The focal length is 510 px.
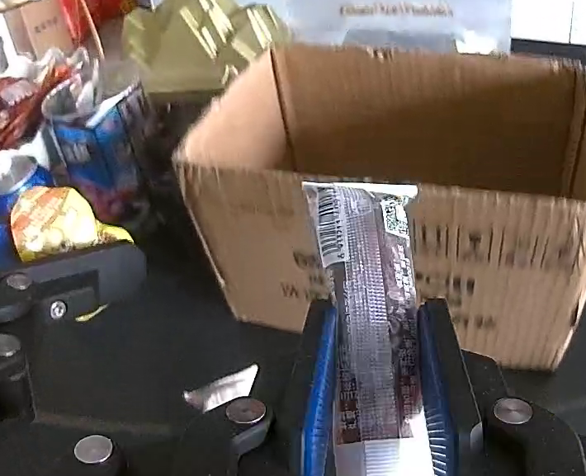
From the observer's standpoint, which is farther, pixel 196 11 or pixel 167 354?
pixel 196 11

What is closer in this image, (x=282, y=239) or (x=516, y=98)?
(x=282, y=239)

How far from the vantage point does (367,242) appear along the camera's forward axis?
127mm

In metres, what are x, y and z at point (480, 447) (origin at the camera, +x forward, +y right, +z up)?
(0.072, 0.028, -0.034)

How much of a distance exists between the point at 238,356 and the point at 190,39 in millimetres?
292

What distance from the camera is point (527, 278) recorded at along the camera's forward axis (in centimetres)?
24.2

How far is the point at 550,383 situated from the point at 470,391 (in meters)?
0.261

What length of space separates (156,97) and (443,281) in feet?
1.132

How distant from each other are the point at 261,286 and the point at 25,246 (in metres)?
0.203

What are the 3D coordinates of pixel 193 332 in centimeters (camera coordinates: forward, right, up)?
(38.6, -7.8, -7.3)

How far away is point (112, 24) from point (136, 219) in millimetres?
2375

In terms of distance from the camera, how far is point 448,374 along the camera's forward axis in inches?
3.54

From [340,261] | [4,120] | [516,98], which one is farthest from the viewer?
[4,120]

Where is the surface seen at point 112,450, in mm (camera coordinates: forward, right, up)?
(73, -29, -34)

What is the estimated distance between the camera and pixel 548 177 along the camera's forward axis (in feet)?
1.168

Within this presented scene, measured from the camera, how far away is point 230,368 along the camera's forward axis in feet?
1.173

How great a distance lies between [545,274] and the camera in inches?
9.25

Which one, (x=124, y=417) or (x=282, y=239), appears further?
(x=124, y=417)

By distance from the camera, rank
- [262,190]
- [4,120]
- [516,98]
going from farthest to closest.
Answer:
[4,120], [516,98], [262,190]

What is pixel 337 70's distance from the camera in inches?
14.25

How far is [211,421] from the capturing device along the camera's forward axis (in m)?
0.079

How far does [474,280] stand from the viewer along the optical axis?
0.256 meters

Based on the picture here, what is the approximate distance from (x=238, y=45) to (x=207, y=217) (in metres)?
0.219
